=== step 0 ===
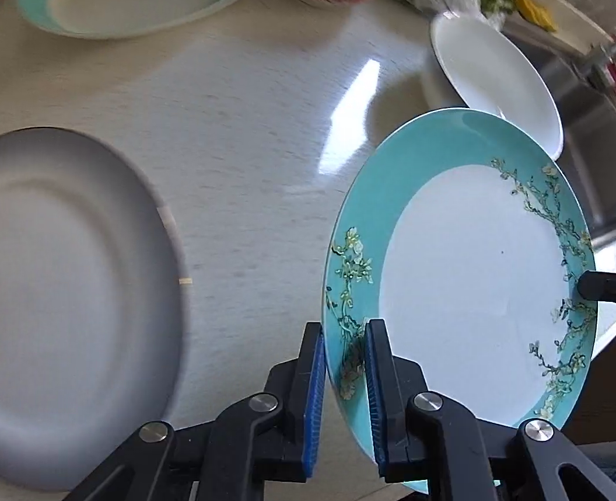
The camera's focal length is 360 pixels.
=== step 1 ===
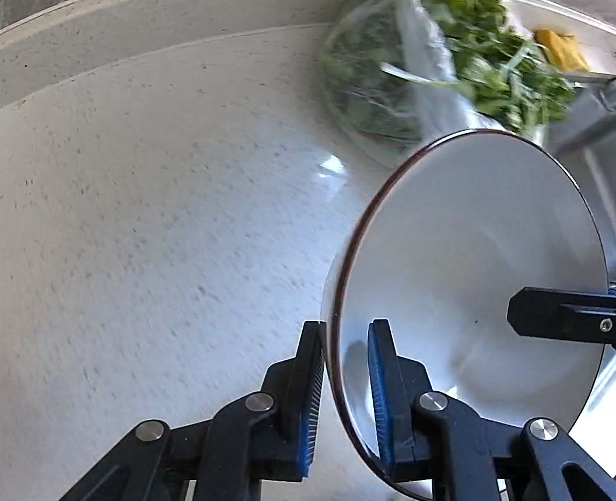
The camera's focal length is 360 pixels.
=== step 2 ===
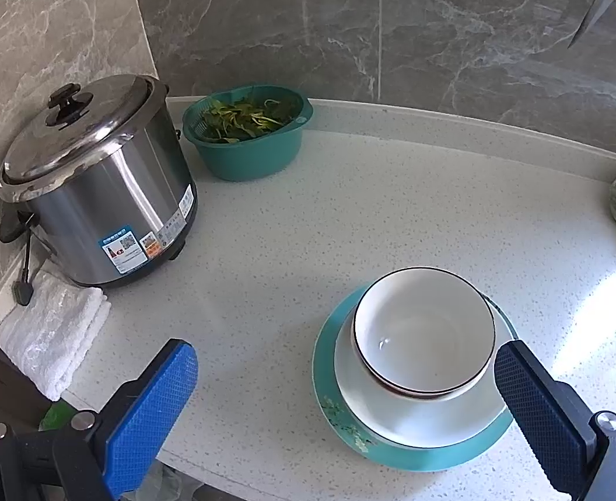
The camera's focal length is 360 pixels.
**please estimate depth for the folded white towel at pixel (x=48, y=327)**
48.9 centimetres

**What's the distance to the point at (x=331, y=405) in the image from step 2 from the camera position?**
35.5 centimetres

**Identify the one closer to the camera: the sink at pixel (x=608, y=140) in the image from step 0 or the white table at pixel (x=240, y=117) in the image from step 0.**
the white table

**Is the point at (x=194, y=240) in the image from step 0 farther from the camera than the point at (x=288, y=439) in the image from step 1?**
yes

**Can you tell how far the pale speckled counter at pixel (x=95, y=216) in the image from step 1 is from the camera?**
22.8 centimetres

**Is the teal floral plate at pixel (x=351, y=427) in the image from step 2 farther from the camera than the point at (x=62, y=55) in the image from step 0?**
yes

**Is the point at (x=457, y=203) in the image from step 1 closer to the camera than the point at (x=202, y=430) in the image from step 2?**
yes

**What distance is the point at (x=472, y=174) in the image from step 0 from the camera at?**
16.2 centimetres

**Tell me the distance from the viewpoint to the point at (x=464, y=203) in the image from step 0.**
16.0 centimetres

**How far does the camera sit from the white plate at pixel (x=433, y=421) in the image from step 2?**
30.2 centimetres

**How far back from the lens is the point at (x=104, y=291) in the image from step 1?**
21.8 centimetres

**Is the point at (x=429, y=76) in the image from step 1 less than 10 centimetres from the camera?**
no

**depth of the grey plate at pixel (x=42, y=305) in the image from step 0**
17.8 centimetres

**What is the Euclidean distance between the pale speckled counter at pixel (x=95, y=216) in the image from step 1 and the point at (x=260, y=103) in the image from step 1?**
15.9 centimetres

